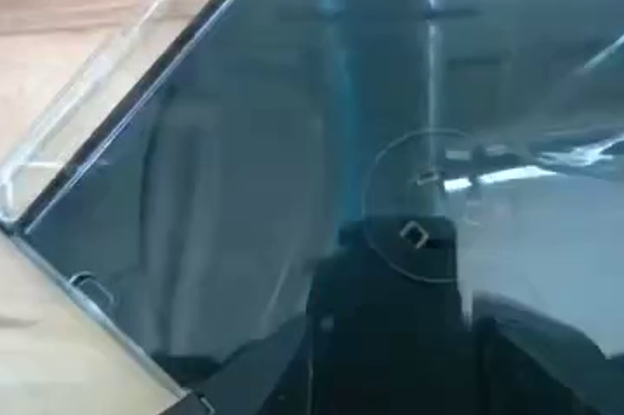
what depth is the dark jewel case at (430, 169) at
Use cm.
about 12 cm

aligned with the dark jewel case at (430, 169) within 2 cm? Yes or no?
no

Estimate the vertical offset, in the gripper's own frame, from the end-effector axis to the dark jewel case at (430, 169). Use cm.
3 cm up

